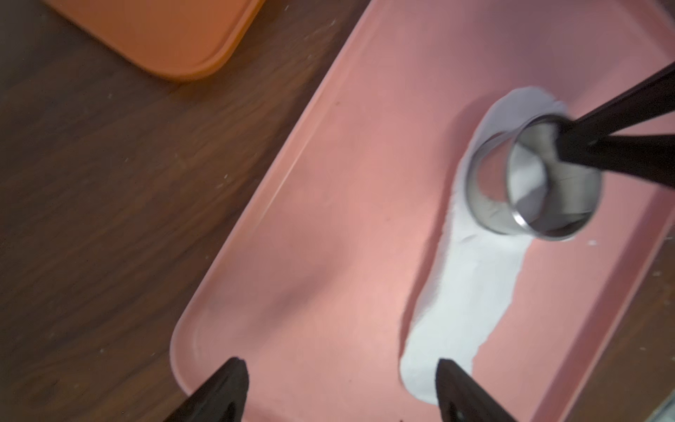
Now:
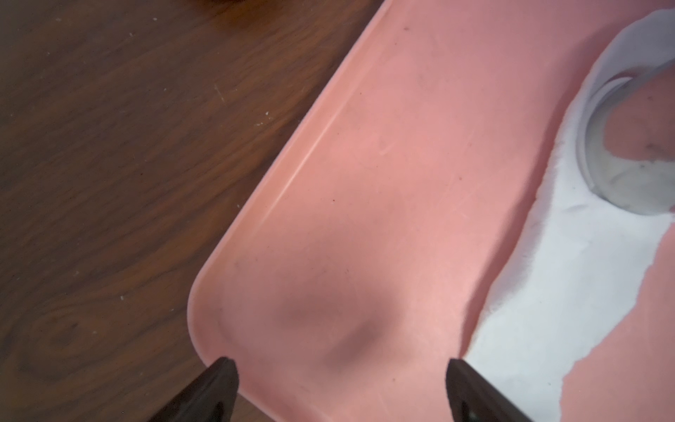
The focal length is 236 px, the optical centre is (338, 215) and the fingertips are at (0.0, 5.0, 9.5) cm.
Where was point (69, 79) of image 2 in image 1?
[23, 155]
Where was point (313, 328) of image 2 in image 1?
[282, 350]
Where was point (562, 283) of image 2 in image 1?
[463, 293]
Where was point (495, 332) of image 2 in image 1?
[420, 336]
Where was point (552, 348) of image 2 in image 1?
[461, 340]
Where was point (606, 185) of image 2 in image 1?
[488, 218]
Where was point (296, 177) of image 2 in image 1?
[258, 228]
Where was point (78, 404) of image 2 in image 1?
out of view
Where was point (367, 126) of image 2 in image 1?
[312, 184]
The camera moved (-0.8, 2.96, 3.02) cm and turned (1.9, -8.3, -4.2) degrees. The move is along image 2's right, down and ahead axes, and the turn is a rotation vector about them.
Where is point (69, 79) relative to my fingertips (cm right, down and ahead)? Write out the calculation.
Same point in image 1: (23, 155)
Lens distortion: small
Without the rotation = (23, 155) rotated by (-1.9, 8.3, 4.2) degrees = (109, 154)
Disparity in y = 154 − 79 = 75 px
Pixels from centre = 154 − 215 = -61 px
Depth = (focal length × move down − pixels from centre × move ahead) ÷ disparity = (236 × 2.96 − (-61) × 3.02) ÷ 75 = (698.56 − (-184.22)) ÷ 75 = 882.78 ÷ 75 = 11.8 cm
Right of the camera ≈ -13.5 cm
Down from the camera ≈ -6.4 cm
Offset = (right, down, depth) − fingertips = (-13.5, -6.4, 11.8) − (0.0, 5.0, 9.5) = (-13.5, -11.4, 2.3) cm
Would the fingertips close on that exact spot? no
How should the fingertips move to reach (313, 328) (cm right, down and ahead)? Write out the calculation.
Same point in image 1: (282, 350)
Lens distortion: small, but non-square pixels can throw off triangulation
Depth ≈ 12.9 cm
Right of the camera ≈ -1.4 cm
Down from the camera ≈ 5.8 cm
Offset = (right, down, depth) − fingertips = (-1.4, 5.8, 12.9) − (0.0, 5.0, 9.5) = (-1.4, 0.8, 3.4) cm
Would the fingertips close on that exact spot? no
